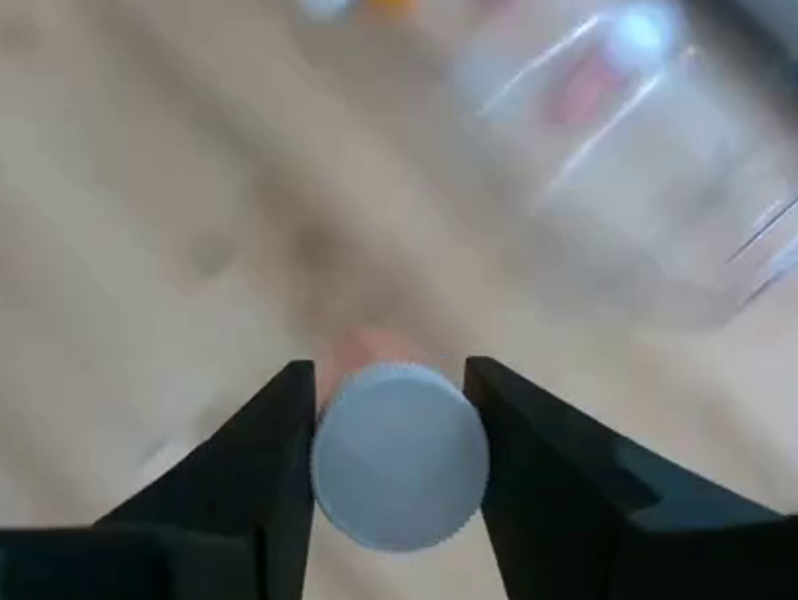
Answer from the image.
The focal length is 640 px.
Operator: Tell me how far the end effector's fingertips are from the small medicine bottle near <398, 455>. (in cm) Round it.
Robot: 2 centimetres
